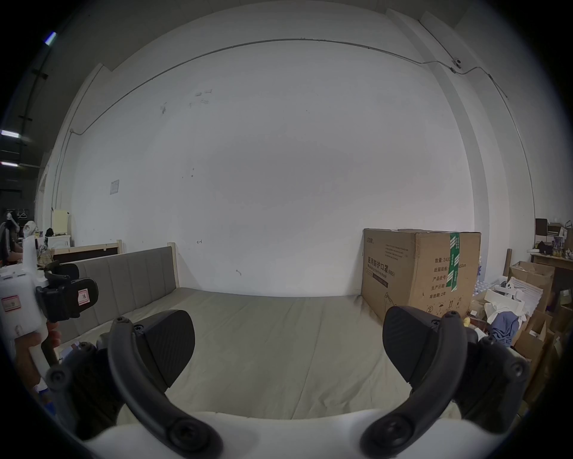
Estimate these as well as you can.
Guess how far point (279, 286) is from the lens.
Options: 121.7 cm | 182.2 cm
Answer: 121.7 cm
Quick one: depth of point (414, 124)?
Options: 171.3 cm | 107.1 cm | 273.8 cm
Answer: 107.1 cm
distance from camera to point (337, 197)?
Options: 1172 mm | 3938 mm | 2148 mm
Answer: 1172 mm
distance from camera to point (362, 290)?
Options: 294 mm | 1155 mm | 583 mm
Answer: 1155 mm
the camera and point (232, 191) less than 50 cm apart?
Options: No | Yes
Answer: No
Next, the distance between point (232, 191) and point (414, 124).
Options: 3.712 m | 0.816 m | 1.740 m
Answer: 1.740 m
